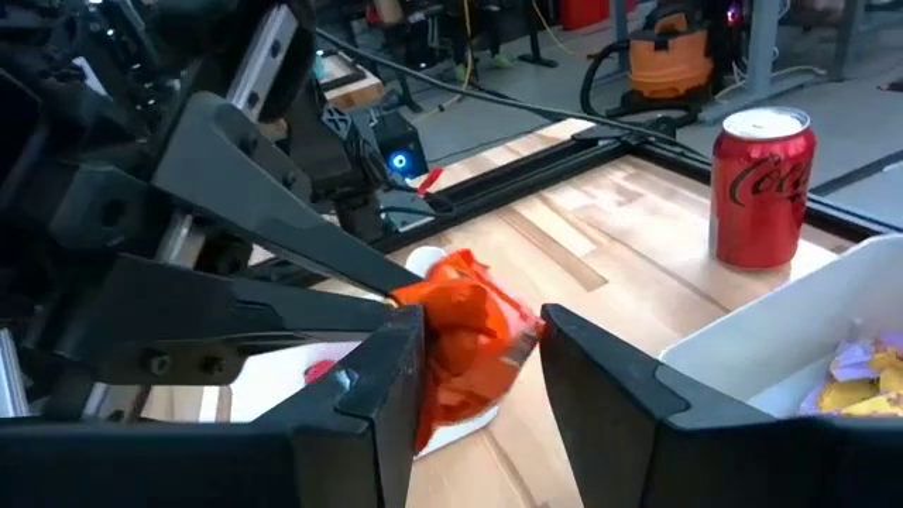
is the gripper right of the red soda can
Write 1 for yes and 0 for no. 0
What's the approach-axis offset to the red soda can from the fingertips? Round it. Depth-wise, along the approach, the red soda can lies in front of the fingers by 23 cm.
Estimate the distance from the fingertips to the orange candy packet. Round it. Measured at the fingertips, my distance to the orange candy packet is 1 cm.
